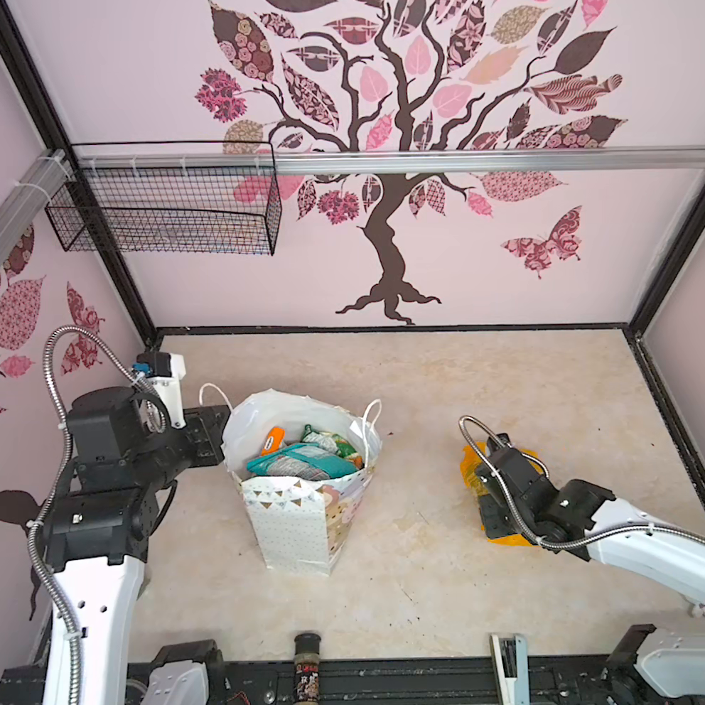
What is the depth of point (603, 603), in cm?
84.5
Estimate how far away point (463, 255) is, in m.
1.15
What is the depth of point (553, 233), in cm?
111.1
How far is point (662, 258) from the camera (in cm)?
114.2
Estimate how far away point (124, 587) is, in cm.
44.5
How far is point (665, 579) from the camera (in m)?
0.52
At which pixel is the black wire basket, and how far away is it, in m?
(125, 210), 1.228 m
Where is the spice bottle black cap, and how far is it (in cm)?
(307, 668), 74.9 cm
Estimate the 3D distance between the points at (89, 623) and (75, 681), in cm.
4.1
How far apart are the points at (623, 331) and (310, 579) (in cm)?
92.7
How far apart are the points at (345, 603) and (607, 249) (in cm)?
91.8
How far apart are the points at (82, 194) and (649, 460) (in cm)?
119.5
